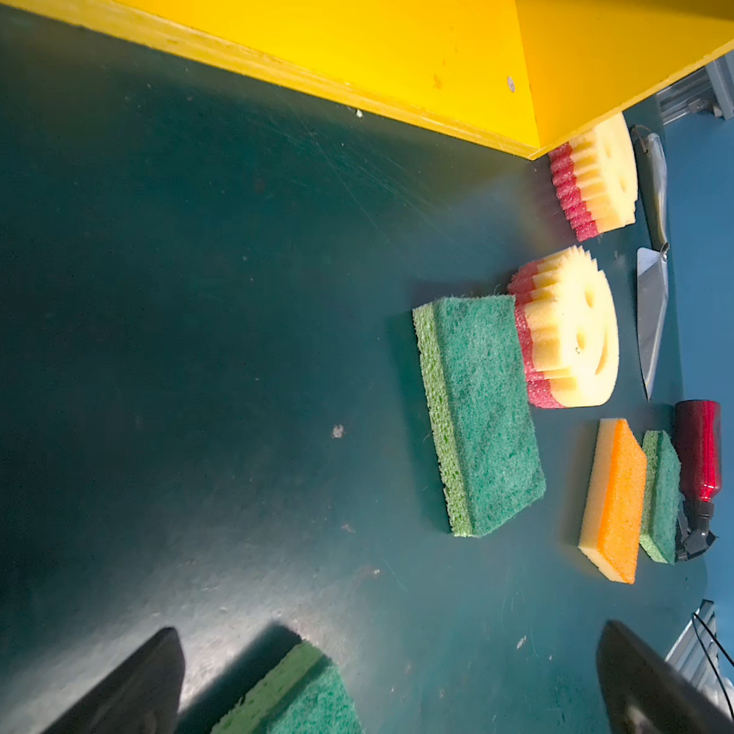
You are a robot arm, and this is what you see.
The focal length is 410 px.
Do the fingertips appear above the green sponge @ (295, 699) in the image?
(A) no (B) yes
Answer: B
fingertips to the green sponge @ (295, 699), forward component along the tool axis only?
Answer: 0.020m
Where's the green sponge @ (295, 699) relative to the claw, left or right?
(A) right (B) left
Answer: B
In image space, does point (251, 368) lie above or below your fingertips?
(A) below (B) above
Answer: B
